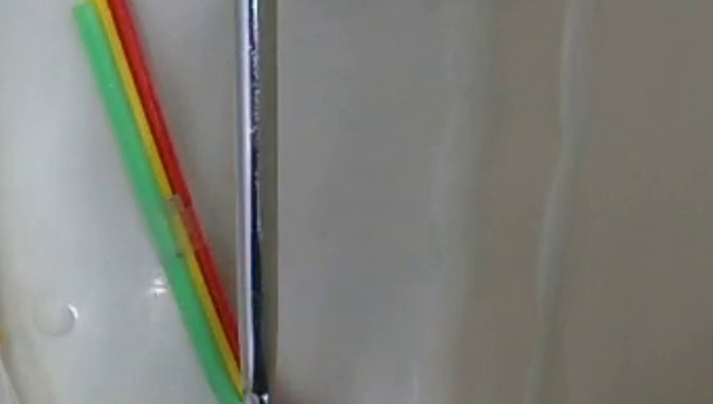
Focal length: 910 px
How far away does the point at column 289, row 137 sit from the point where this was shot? Roughly 0.176 meters.
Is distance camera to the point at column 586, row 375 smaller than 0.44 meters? Yep.
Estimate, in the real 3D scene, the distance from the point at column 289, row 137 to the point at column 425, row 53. Roughly 0.030 meters.
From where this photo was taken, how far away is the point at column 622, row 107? Roughly 0.178 meters.
